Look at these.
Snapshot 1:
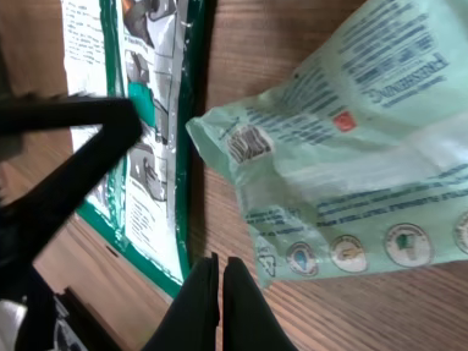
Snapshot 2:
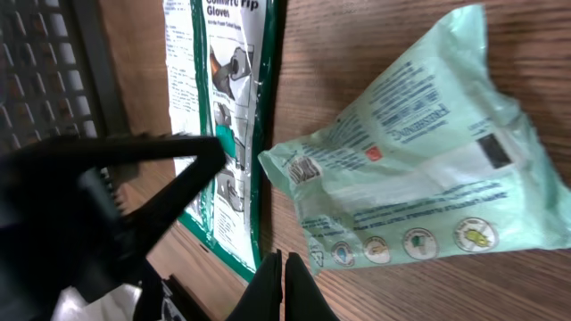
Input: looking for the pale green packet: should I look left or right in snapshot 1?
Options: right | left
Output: right
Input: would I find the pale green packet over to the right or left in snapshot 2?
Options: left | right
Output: right
